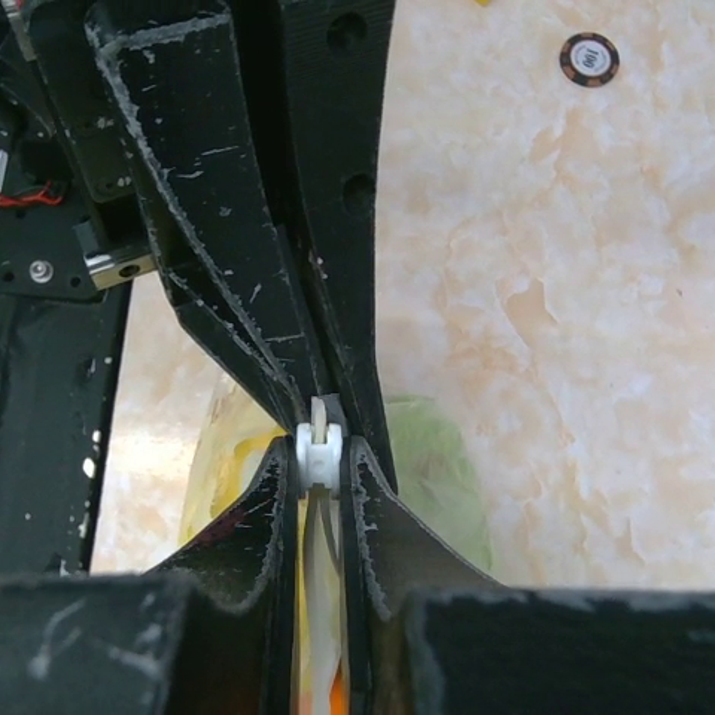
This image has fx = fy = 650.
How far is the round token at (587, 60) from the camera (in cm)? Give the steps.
Physical size ≈ 4.0 cm
Edge pixels: (560, 60), (618, 60)
Size in pixels = 618 - 560 = 58 px
Distance = focal length * physical size / size in pixels = 650 * 4.0 / 58 = 44.8 cm
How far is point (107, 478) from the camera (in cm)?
37.1
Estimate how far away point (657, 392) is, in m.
0.389
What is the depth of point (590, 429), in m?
0.384
